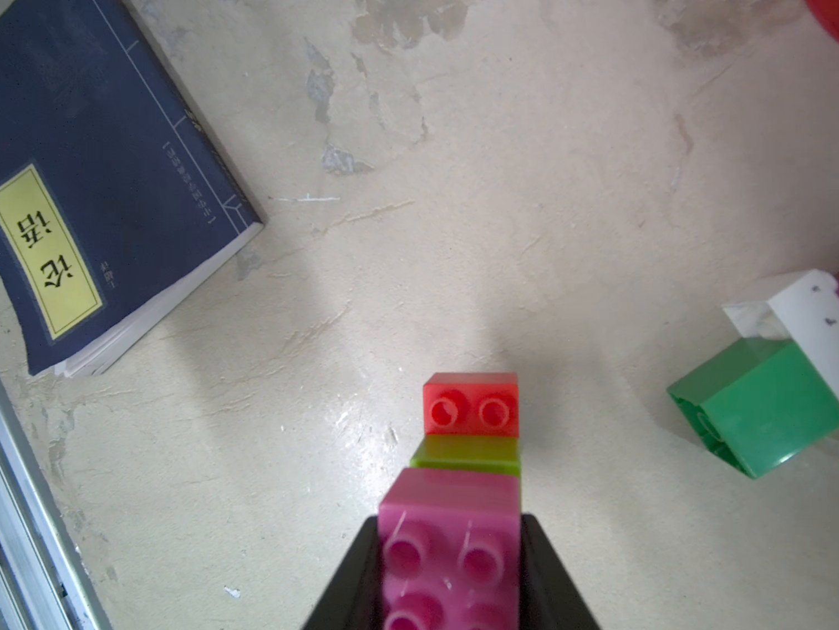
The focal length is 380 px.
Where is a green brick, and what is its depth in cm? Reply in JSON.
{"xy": [759, 406], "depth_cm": 13.5}
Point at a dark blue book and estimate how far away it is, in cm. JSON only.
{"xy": [105, 202], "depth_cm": 20.0}
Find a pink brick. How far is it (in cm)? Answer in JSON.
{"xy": [448, 519], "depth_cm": 8.3}
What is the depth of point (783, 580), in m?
0.164
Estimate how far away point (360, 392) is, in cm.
19.3
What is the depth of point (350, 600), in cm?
6.9
